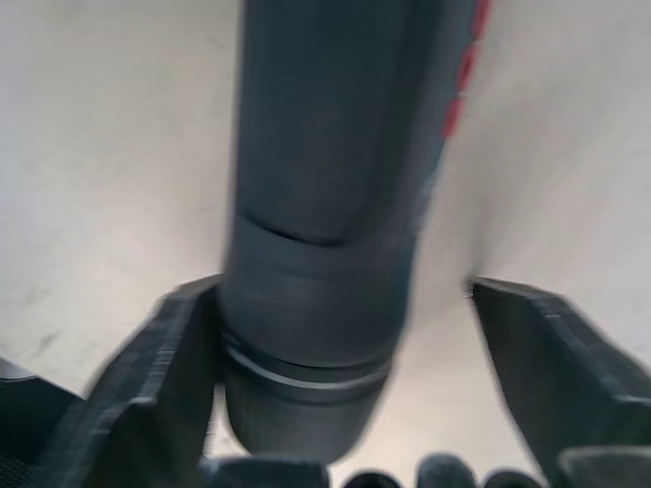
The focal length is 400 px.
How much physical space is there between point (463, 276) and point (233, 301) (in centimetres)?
5.4

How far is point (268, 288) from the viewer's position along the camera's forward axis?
6.9cm

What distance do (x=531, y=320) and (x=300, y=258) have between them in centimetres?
4.6

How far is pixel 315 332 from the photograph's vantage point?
0.070 metres

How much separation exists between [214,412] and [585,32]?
0.331 ft

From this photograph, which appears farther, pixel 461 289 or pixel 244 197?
pixel 461 289

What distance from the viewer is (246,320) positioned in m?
0.074

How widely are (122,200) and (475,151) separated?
7.9cm

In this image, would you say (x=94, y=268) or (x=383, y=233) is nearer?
(x=383, y=233)

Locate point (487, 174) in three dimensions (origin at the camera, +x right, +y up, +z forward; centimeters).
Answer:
(3.4, 1.5, 8.4)

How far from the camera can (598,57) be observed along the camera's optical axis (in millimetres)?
73

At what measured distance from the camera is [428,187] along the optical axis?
2.68 inches

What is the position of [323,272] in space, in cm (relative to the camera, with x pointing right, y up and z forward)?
(0.0, -0.5, 6.6)

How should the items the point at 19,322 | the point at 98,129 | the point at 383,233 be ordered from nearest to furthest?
the point at 383,233
the point at 98,129
the point at 19,322

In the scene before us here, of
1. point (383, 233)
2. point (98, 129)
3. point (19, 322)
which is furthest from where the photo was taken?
point (19, 322)

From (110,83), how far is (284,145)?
4.6cm

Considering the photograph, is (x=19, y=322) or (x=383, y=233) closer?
(x=383, y=233)

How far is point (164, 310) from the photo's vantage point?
7.2 cm

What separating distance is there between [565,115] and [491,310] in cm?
4.3

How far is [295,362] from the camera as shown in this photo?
0.240 ft

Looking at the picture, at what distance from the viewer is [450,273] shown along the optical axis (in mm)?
95

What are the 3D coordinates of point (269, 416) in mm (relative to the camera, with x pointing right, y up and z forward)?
(-12, -35, 80)

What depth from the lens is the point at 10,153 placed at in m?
0.089
